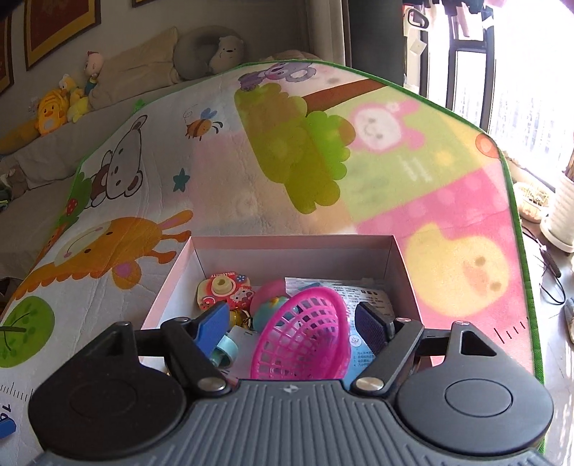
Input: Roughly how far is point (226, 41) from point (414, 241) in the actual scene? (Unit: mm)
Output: ~1135 millimeters
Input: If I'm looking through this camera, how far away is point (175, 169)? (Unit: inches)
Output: I'd say 18.0 inches.
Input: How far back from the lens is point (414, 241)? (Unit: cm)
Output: The depth is 28.7 centimeters.
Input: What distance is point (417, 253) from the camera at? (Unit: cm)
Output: Point (417, 253) sits about 27.6 centimeters away.
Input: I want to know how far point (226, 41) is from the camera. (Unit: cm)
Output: It's 89.0 centimeters away.
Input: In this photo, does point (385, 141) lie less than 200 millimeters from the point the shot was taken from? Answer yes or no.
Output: No
